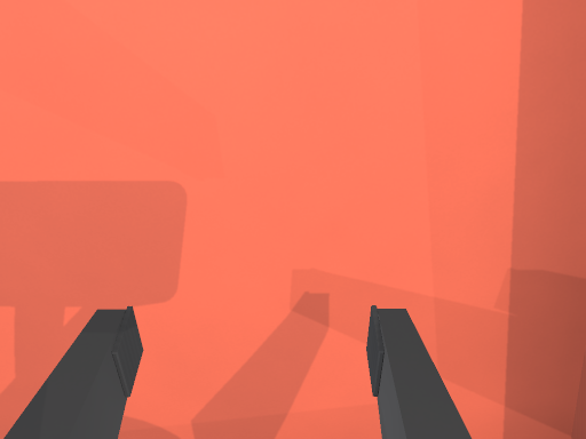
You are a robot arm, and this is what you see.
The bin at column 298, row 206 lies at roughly 15.4 centimetres from the camera.
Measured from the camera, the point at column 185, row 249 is 16.3 centimetres away.
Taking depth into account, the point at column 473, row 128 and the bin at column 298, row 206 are 5.1 centimetres apart.
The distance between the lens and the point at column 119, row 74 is 13.3 centimetres.
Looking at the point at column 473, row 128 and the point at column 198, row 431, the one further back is the point at column 198, row 431.
